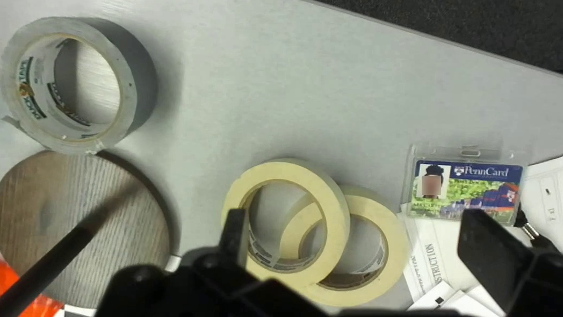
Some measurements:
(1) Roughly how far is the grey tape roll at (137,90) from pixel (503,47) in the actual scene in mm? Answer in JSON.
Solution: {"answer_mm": 1048}
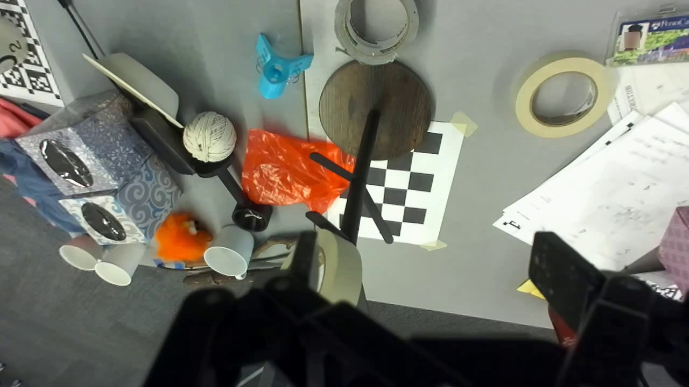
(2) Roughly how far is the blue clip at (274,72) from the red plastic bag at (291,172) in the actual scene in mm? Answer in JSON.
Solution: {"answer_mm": 208}
